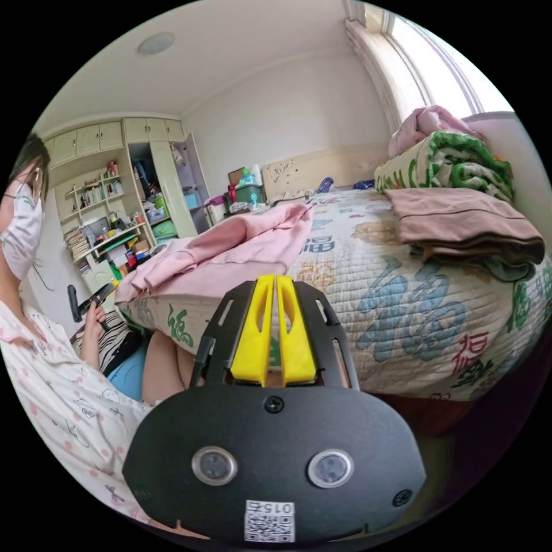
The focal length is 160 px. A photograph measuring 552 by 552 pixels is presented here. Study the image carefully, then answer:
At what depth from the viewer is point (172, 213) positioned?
2.61 m

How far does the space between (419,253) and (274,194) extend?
286.5 cm

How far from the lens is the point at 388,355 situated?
0.566ft

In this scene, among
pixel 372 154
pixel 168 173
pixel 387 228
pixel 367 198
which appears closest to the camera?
pixel 387 228

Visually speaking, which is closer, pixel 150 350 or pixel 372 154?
pixel 150 350

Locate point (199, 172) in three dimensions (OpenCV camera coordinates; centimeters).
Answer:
(-165.3, -230.8, 284.3)

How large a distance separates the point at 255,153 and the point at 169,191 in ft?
5.88

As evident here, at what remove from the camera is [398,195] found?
1.230 ft

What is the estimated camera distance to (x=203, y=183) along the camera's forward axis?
2949 millimetres

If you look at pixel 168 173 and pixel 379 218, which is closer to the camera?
pixel 379 218

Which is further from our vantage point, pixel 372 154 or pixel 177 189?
pixel 177 189

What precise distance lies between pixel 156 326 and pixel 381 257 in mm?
685

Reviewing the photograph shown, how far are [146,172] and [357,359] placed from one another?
3862mm

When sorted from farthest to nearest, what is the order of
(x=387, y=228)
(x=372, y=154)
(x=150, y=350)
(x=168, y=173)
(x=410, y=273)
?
(x=168, y=173)
(x=372, y=154)
(x=150, y=350)
(x=387, y=228)
(x=410, y=273)

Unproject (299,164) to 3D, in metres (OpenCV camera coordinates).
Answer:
(0.401, -1.927, 2.301)

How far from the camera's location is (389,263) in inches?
8.41

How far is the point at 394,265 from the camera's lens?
8.14 inches

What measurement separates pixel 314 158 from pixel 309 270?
2.79 m

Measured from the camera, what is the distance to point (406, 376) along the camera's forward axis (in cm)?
17.1

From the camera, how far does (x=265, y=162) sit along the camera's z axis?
2478 millimetres

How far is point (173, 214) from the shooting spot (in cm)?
265.5

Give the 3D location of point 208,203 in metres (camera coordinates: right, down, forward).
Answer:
(-1.260, -1.432, 2.701)

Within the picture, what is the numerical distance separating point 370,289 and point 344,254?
100 millimetres
